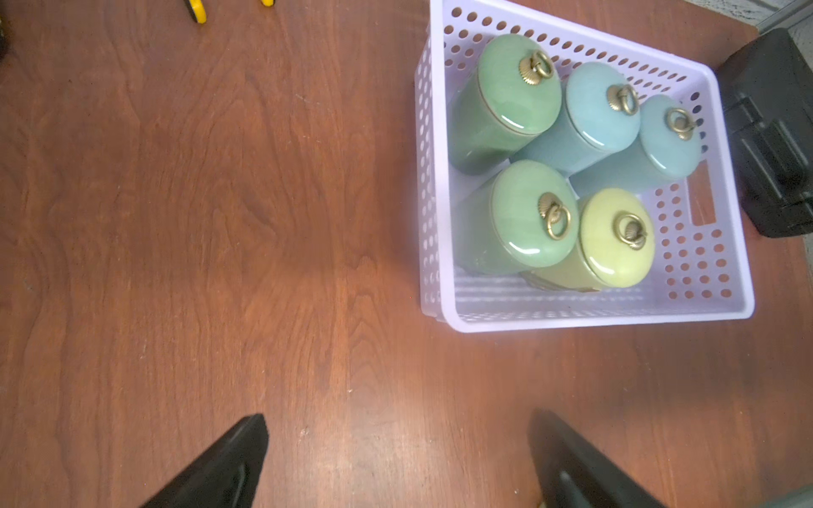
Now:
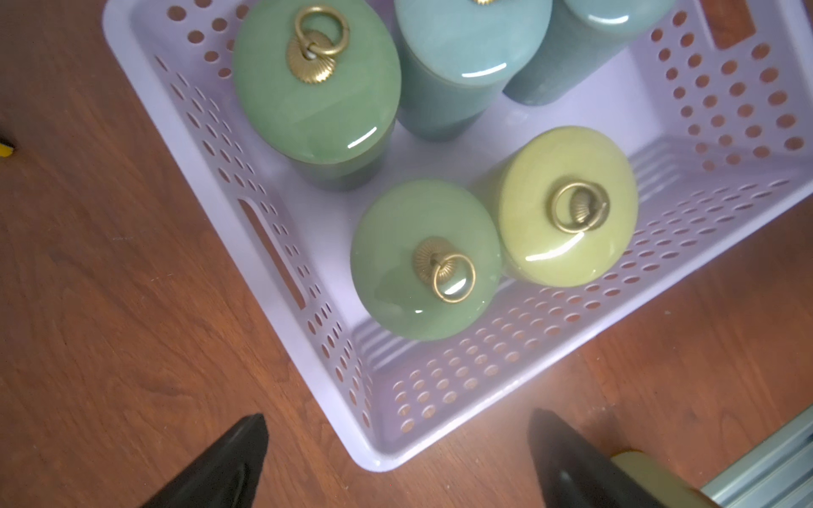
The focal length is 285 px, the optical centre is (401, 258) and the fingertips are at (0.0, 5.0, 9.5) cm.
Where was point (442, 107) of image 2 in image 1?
[559, 151]
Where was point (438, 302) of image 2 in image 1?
[543, 233]
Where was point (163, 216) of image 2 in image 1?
[337, 105]
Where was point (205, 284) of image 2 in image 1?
[337, 163]
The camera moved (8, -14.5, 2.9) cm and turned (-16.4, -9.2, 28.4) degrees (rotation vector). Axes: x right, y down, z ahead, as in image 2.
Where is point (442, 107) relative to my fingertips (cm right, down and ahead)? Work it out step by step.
Match in image 1: (559, 151)
Lens distortion: small
Without the rotation = (559, 151) rotated by (16.4, 9.2, -28.4) degrees = (548, -78)
Parallax in y = -78 − 107 = -185 px
Pixels from centre = -78 − 258 = -336 px
Depth = (focal length × move down − pixels from centre × move ahead) ÷ parallax = (285 × (-14.5) − (-336) × 2.9) ÷ (-185) = (-4132.5 − (-974.4)) ÷ (-185) = -3158.1 ÷ (-185) = 17.1 cm
Right of the camera ≈ 2.5 cm
Down from the camera ≈ -8.5 cm
Offset = (right, down, depth) − fingertips = (2.5, -8.5, 17.1) − (0.0, 5.0, 9.5) = (2.5, -13.5, 7.6) cm
Would closing now pinch that exact spot? no
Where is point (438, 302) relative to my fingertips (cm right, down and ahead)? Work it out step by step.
Match in image 1: (543, 233)
Lens distortion: small
Without the rotation = (543, 233) rotated by (16.4, 9.2, -28.4) degrees = (566, 48)
Parallax in y = 48 − 302 = -254 px
Pixels from centre = 48 − 258 = -210 px
Depth = (focal length × move down − pixels from centre × move ahead) ÷ parallax = (285 × (-14.5) − (-210) × 2.9) ÷ (-254) = (-4132.5 − (-609)) ÷ (-254) = -3523.5 ÷ (-254) = 13.9 cm
Right of the camera = (x − centre x) × depth ÷ focal length = (438 − 401) × 13.9 ÷ 285 = 1.8 cm
Down from the camera = (y − centre y) × depth ÷ focal length = (302 − 258) × 13.9 ÷ 285 = 2.1 cm
Offset = (right, down, depth) − fingertips = (1.8, 2.1, 13.9) − (0.0, 5.0, 9.5) = (1.8, -2.9, 4.4) cm
Would closing now pinch that exact spot? no
